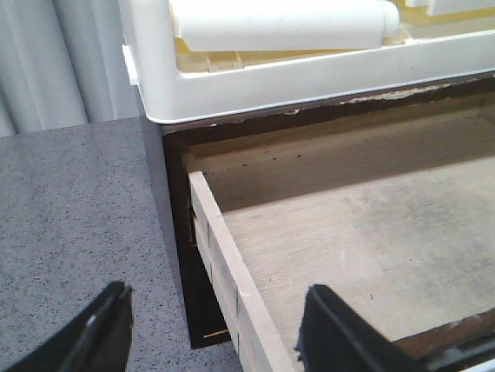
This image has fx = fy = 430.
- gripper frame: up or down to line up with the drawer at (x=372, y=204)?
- down
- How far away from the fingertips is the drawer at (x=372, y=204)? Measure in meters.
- 0.246 m
